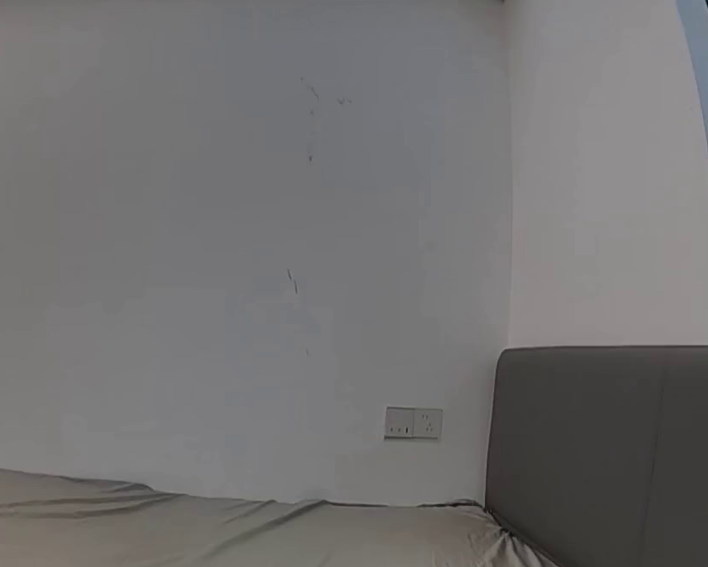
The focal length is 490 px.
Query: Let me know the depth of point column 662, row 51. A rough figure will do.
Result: ~0.9 metres
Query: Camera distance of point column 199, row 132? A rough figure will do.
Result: ~1.5 metres
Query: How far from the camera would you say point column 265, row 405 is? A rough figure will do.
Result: ~1.4 metres
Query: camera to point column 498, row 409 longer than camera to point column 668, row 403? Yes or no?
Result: yes
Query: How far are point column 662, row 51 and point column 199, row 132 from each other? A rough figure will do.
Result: ~1.3 metres
